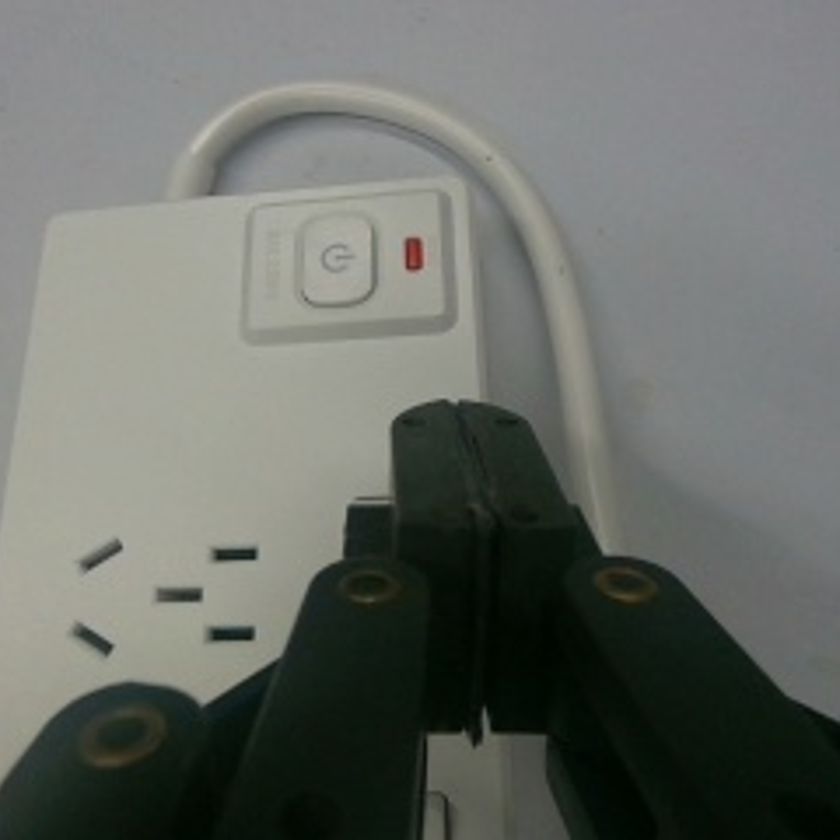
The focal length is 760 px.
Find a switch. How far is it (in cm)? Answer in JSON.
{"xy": [334, 236], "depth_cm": 13.9}
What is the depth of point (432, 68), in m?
0.18
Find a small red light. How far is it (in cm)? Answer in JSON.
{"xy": [411, 243], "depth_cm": 13.6}
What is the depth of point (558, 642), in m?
0.07
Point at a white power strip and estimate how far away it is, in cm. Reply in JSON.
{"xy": [257, 320], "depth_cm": 13.6}
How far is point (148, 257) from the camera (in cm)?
14.6
